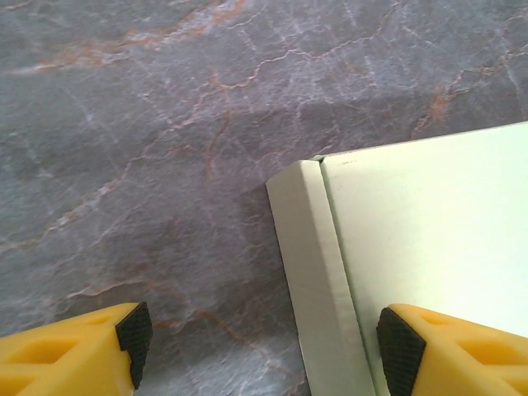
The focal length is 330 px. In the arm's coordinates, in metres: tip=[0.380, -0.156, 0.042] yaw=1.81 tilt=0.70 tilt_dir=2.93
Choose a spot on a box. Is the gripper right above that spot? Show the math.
Box: at (418, 223)
Going straight down, the gripper lands at: (237, 303)
Error right in the image: about 0.050 m
Error up in the image: about 0.027 m
Image right, in the arm's axes = (cos(yaw), sin(yaw)) = (cos(1.81), sin(1.81)) = (-0.237, 0.972)
Image up, in the arm's axes = (-sin(yaw), cos(yaw)) = (-0.972, -0.237)
Move = error right * image right + error up * image up = 0.050 * (-0.237, 0.972) + 0.027 * (-0.972, -0.237) = (-0.038, 0.042) m
New position = tip + move = (0.380, -0.156) + (-0.038, 0.042) = (0.342, -0.114) m
Distance to move = sqrt((-0.038)^2 + 0.042^2) = 0.057 m
Lined up (within 0.02 m)? 0.057 >= 0.02, so no
